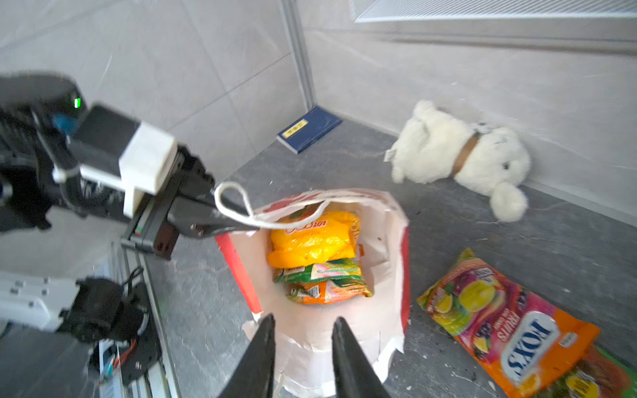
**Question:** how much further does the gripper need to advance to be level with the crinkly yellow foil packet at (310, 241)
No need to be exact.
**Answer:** 0.20 m

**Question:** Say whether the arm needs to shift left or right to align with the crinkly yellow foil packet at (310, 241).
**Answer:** Right

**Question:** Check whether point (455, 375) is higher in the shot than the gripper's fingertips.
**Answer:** No

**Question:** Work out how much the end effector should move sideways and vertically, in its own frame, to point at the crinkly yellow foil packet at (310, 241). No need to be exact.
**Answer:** 0.01 m to the right and 0.11 m down

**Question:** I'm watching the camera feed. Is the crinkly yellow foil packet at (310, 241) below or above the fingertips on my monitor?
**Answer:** Above

